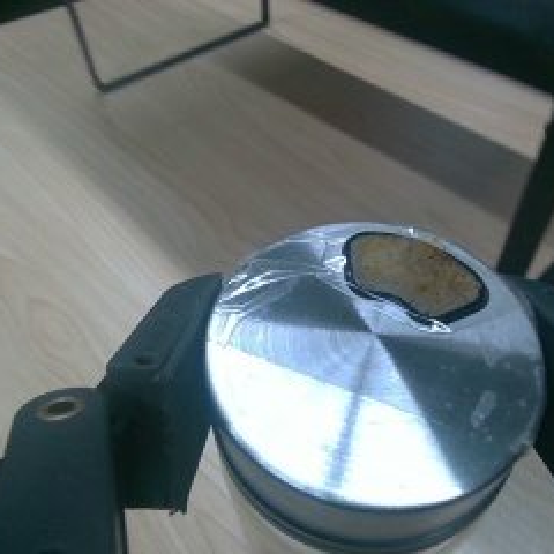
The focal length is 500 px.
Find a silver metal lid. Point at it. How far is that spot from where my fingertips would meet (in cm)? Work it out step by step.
Where the fingertips would meet: at (355, 305), depth ≈ 11.2 cm
Silver metal lid: at (379, 398), depth ≈ 8.0 cm
Ahead = object depth − fingertip depth = 8.0 − 11.2 = -3.2 cm
Right of the fingertips ≈ 0.1 cm
Down from the fingertips ≈ 1.3 cm
Straight-line distance = √(ahead² + right² + down²) = √((-3.2)² + 0.1² + 1.3²) = 3.5 cm
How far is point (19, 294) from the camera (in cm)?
39.5
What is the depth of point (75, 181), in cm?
49.2
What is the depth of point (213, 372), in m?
0.084
